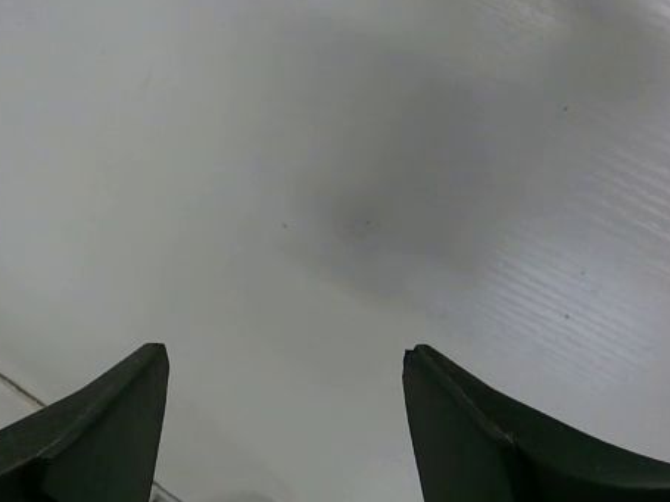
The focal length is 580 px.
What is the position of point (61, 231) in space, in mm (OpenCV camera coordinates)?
(-162, -11, 332)

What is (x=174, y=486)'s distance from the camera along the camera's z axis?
387mm

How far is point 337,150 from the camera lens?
0.820ft

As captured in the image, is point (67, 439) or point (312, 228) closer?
point (67, 439)

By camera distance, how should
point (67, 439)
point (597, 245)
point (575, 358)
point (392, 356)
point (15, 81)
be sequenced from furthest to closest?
point (15, 81) > point (392, 356) > point (575, 358) > point (597, 245) > point (67, 439)

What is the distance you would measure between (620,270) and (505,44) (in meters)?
0.095

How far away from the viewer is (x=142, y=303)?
0.330m

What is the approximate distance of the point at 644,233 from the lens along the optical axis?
218 millimetres

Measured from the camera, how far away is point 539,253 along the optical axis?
235mm

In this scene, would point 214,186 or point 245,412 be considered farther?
point 245,412

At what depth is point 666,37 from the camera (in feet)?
0.637

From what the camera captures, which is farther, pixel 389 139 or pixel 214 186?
pixel 214 186

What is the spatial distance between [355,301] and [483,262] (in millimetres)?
63

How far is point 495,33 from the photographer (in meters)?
0.211

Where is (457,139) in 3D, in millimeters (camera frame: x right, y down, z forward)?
(47, -43, 230)

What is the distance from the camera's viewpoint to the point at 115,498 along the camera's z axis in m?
0.101

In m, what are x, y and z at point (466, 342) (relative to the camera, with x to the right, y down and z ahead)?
(0.058, 0.041, 0.262)

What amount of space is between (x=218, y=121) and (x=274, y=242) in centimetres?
6.2

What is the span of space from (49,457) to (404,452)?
0.250 metres

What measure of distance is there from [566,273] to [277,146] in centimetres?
13.2

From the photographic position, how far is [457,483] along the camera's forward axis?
10.4 cm

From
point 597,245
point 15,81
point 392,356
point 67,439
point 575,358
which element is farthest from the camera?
point 15,81

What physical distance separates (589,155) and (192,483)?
12.36 inches
